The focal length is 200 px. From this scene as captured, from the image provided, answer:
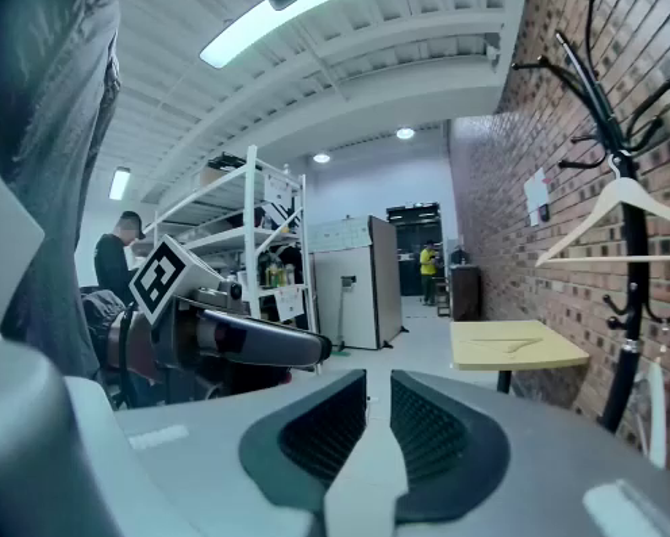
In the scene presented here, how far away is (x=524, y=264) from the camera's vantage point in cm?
107.7

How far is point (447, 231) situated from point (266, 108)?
17.012ft

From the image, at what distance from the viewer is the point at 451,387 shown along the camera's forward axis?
0.243 ft

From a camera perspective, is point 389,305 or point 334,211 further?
point 334,211

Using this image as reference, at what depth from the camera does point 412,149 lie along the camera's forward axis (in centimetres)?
549.8

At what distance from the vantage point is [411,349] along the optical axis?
97.60 inches

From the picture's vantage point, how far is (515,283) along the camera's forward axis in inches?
50.40

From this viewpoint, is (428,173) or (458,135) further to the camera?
(428,173)

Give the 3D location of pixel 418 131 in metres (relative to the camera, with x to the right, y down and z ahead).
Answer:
(2.449, -4.371, 5.394)

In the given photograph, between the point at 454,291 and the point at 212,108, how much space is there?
3929mm

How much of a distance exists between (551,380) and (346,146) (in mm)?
7621

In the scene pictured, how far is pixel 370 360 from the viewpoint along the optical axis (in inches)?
91.90

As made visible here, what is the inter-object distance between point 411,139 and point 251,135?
17.637ft

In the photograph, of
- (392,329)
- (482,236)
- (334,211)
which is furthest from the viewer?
(334,211)

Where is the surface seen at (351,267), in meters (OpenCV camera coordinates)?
(0.216, -0.018, 2.644)

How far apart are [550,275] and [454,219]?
505.9 centimetres

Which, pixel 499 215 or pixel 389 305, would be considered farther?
pixel 389 305

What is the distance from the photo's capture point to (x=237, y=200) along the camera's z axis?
5.660 ft

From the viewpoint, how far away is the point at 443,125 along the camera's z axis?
4411 millimetres

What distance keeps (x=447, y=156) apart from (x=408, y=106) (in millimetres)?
5000

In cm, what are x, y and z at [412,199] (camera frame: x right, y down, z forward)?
(226.0, -208.9, 560.7)

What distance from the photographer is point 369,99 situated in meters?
1.399

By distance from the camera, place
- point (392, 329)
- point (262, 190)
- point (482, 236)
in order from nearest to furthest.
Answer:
point (262, 190) → point (482, 236) → point (392, 329)
